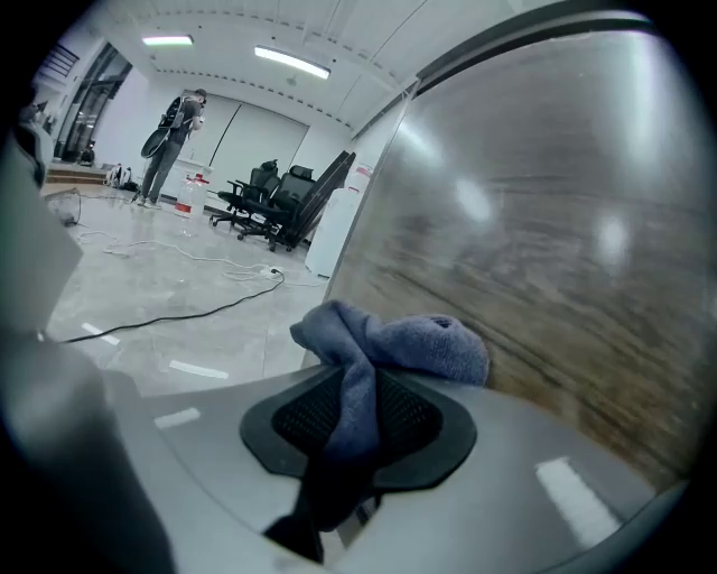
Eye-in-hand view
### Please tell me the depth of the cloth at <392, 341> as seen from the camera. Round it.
10 cm

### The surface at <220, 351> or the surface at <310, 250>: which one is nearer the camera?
the surface at <220, 351>

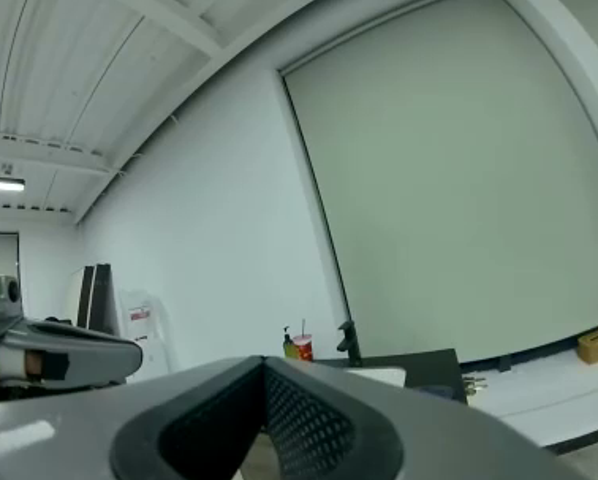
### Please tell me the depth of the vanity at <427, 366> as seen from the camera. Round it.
74 cm

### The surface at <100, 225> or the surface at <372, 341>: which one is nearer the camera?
the surface at <372, 341>

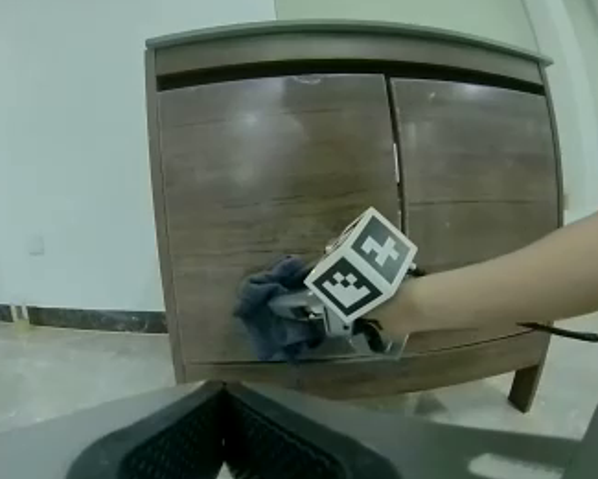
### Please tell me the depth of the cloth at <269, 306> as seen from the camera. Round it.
38 cm

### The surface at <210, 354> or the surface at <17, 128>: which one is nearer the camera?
the surface at <210, 354>

